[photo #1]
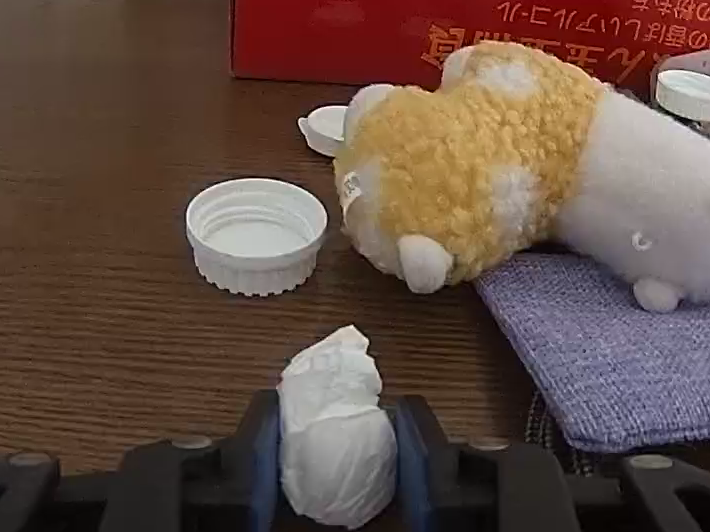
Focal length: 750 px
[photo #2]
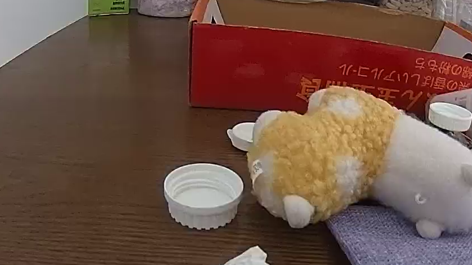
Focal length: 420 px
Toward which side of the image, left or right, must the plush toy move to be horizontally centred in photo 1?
left

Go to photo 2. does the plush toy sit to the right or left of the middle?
right

